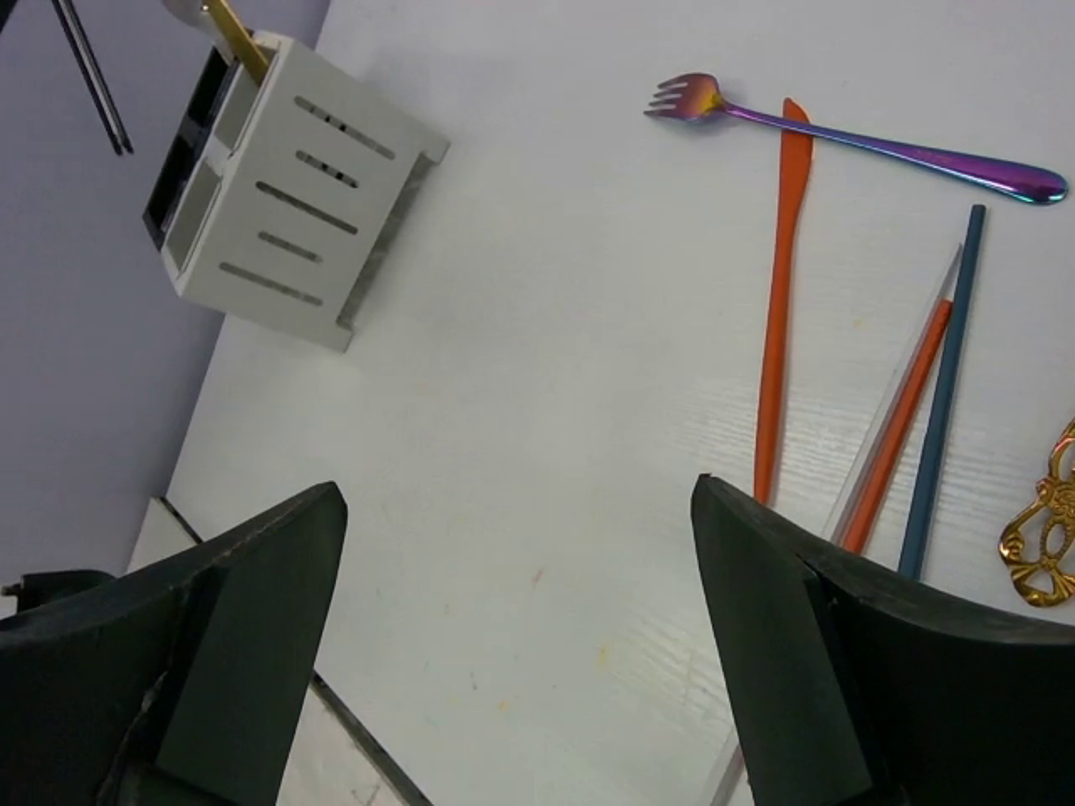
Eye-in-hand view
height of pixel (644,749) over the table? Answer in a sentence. Its height is 0.0 inches.
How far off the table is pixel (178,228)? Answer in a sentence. Its height is 4.9 inches.
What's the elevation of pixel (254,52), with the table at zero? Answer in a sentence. Its height is 5.0 inches.
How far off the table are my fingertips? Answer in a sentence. I'd estimate 5.8 inches.
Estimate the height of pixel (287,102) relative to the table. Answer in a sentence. Its height is 4.5 inches.
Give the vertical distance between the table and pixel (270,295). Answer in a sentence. Its height is 2.9 inches.
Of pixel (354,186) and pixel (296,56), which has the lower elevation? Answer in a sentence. It's pixel (354,186).
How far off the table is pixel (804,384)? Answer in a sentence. Its height is 0.0 inches.
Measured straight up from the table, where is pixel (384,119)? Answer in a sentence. Its height is 2.1 inches.
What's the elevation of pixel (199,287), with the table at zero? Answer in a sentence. Its height is 4.7 inches.
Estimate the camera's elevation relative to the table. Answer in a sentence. It's 9.9 inches up.
